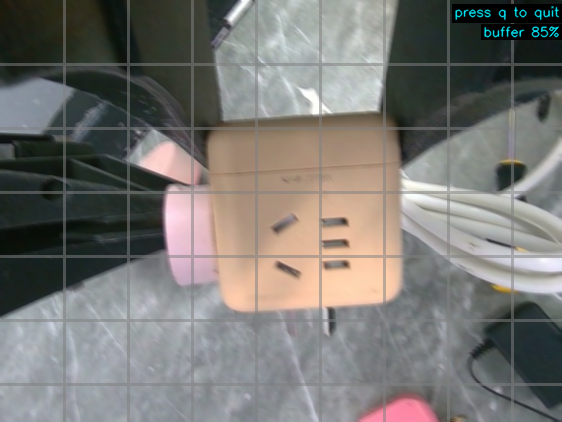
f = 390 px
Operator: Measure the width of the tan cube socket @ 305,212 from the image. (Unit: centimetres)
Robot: 5.5
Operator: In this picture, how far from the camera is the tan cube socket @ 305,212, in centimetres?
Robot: 11.0
